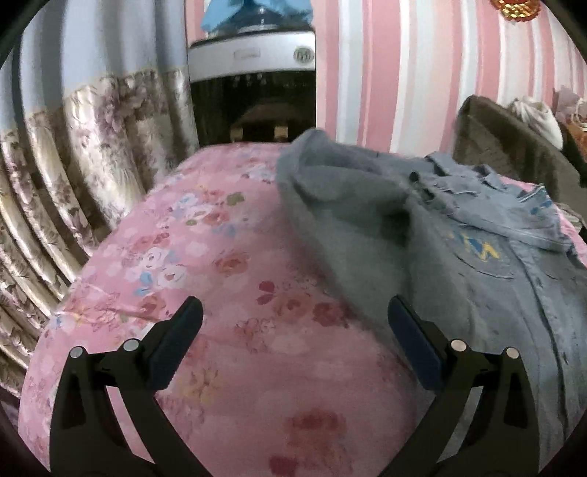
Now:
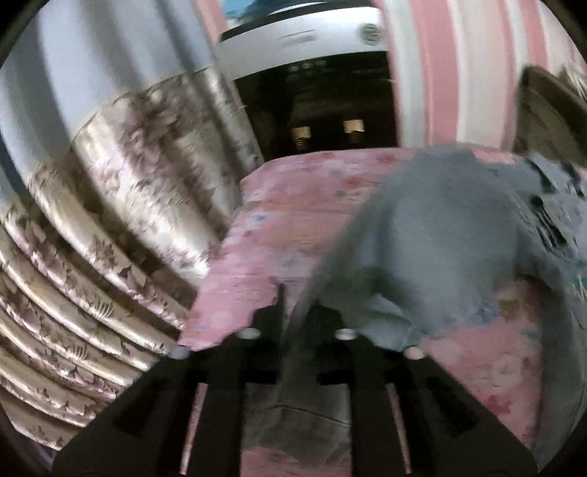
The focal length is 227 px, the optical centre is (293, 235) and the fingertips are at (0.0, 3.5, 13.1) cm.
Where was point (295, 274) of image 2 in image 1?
[186, 205]
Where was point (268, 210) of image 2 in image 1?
[186, 173]
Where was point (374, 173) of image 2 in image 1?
[270, 156]
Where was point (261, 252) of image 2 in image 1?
[170, 195]
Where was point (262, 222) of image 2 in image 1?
[178, 180]
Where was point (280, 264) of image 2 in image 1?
[179, 200]
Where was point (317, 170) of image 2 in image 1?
[231, 153]
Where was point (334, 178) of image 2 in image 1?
[240, 158]
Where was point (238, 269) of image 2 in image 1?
[151, 204]
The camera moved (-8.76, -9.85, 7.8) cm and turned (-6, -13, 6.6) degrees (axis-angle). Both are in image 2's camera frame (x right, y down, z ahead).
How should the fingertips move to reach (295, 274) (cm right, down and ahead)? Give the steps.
Same point in image 1: (186, 205)
Lens distortion: small
With the camera's turn undone = (186, 205) rotated by (6, 13, -6.6) degrees = (239, 193)
Parallax in y = 193 - 274 = -81 px
Pixels from centre = 193 - 235 = -42 px
Depth = (focal length × move down - pixels from centre × move ahead) / parallax = (227 × (-9.85) - (-42) × 7.8) / (-81) = (-2235.95 - (-327.6)) / (-81) = -1908.35 / (-81) = 23.6 cm
Right of the camera = (x - centre x) × depth / focal length = (295 - 293) × 23.6 / 227 = 0.2 cm
Down from the camera = (y - centre y) × depth / focal length = (274 - 235) × 23.6 / 227 = 4.1 cm
Offset = (right, down, depth) - fingertips = (0.2, 4.1, 23.6) - (0.0, 3.5, 13.1) = (0.2, 0.6, 10.5) cm
If I closed now, would that point be between the fingertips? no
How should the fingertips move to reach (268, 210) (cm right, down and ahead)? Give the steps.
Same point in image 1: (186, 173)
Lens distortion: too large to triangulate
Depth by eye ≈ 31.4 cm
Right of the camera = (x - centre x) × depth / focal length = (268 - 293) × 31.4 / 227 = -3.5 cm
Down from the camera = (y - centre y) × depth / focal length = (210 - 235) × 31.4 / 227 = -3.5 cm
Offset = (right, down, depth) - fingertips = (-3.5, -3.5, 31.4) - (0.0, 3.5, 13.1) = (-3.5, -7.0, 18.3) cm
If I closed now, would that point be between the fingertips? no
